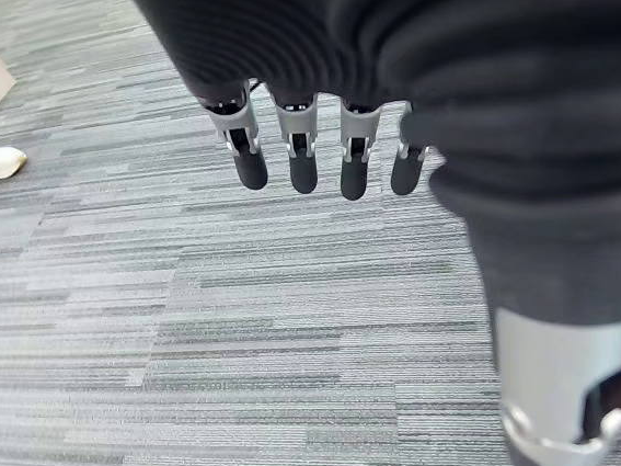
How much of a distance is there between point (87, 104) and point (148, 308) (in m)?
0.762

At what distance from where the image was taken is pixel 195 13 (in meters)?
0.075

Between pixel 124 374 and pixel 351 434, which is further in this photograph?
pixel 124 374

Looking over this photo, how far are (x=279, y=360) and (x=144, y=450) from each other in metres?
0.220

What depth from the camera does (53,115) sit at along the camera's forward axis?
1.038 m

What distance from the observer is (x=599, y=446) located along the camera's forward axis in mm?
69

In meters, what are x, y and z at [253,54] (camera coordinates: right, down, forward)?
(-0.013, -0.041, 0.083)

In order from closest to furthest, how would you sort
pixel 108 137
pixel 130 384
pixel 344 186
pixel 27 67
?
pixel 344 186, pixel 130 384, pixel 108 137, pixel 27 67

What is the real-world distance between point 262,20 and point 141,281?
0.641m

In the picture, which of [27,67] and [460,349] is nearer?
[460,349]

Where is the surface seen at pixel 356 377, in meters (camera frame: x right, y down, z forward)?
(0.063, 0.200, 0.455)

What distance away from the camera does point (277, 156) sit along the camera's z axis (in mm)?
759

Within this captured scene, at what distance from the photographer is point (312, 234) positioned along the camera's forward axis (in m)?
0.619

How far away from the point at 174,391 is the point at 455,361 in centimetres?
40.4

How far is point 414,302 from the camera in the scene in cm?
50.4

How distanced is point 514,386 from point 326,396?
422 millimetres

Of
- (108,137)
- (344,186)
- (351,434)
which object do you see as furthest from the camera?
(108,137)

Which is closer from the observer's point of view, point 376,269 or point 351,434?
point 351,434

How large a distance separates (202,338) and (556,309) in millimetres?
545

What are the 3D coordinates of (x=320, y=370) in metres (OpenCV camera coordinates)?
(0.014, 0.196, 0.471)

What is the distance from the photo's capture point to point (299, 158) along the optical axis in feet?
0.584

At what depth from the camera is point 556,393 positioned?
67mm

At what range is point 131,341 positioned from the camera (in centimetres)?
55.6
